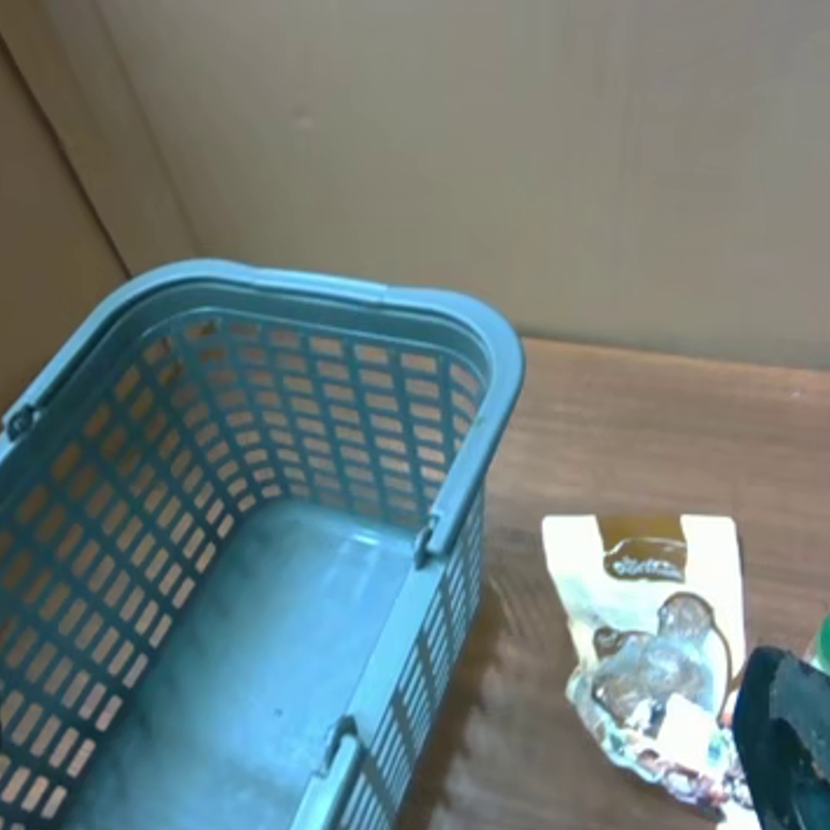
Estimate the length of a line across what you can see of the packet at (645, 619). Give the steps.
Physical span ≈ 19.5 cm
Endpoints: (640, 517), (654, 781)
Span in the image = √((654 - 640)² + (781 - 517)²) = 264 px
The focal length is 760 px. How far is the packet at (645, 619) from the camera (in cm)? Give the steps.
Depth = focal length · physical span / span in the image = 760 · 19.5 / 264 = 56.1 cm
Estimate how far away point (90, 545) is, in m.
0.549
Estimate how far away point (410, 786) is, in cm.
53.9
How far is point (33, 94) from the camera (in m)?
0.670
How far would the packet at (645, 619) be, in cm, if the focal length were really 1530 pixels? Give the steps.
Depth = focal length · physical span / span in the image = 1530 · 19.5 / 264 = 113.0 cm
